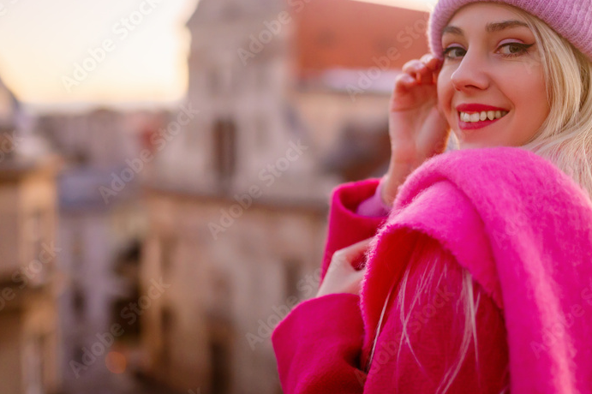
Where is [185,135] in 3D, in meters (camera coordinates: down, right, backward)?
(-1.88, -3.36, -17.92)

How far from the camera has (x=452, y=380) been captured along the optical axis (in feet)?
3.27

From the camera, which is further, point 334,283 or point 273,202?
point 273,202

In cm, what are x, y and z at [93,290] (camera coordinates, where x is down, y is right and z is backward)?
(390, -839, -2483)

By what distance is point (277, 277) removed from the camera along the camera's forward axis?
14.8 metres

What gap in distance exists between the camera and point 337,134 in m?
15.6

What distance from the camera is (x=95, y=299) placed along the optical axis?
81.3 feet

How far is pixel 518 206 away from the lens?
3.36ft

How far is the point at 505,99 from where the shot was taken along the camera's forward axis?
140 centimetres

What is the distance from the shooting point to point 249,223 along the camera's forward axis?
612 inches

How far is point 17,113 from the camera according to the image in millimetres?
11196

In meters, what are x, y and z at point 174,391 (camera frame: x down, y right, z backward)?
(5.95, -3.69, -18.09)

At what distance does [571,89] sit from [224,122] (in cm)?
1579

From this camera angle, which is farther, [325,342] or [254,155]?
[254,155]

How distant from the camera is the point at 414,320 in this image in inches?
41.4

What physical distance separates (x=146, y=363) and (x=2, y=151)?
432 inches

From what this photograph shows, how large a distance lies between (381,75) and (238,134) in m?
4.40

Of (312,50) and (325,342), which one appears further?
(312,50)

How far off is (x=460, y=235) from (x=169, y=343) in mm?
18281

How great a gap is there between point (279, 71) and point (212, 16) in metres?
3.13

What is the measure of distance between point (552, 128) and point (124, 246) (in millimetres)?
26506

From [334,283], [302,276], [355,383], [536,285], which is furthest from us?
[302,276]

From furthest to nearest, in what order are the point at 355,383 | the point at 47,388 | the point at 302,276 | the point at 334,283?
the point at 302,276 → the point at 47,388 → the point at 334,283 → the point at 355,383
